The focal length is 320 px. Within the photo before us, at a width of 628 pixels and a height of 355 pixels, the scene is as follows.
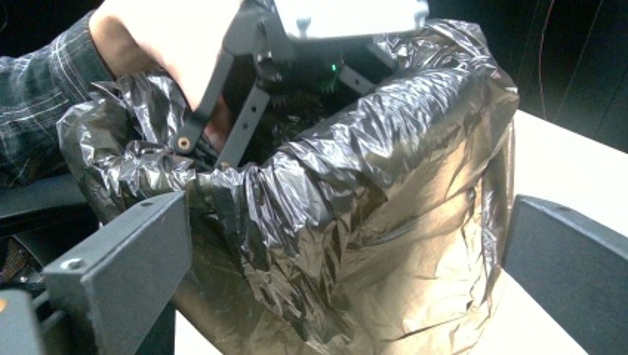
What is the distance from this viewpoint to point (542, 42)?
136.7 cm

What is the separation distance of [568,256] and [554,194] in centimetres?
39.5

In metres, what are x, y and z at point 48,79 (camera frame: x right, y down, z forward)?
(-0.208, -0.077, 0.250)

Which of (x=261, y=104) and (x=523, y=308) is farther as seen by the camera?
(x=523, y=308)

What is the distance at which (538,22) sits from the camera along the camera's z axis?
134.5cm

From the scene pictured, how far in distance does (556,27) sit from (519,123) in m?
1.135

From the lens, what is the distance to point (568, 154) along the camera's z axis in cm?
45.5

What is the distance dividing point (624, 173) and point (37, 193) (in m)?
0.770

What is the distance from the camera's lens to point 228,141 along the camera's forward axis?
16.0cm

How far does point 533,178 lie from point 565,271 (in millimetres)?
417

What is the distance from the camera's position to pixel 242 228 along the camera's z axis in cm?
14.5

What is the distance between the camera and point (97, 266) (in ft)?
0.176

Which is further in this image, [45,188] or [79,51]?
[45,188]

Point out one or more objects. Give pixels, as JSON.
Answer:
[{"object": "bag", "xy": [385, 222]}]

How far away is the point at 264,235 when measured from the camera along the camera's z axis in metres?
0.142

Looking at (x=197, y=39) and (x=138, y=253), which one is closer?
(x=138, y=253)

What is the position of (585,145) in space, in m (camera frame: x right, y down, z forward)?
(0.401, -0.047, 0.471)

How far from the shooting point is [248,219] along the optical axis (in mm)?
144
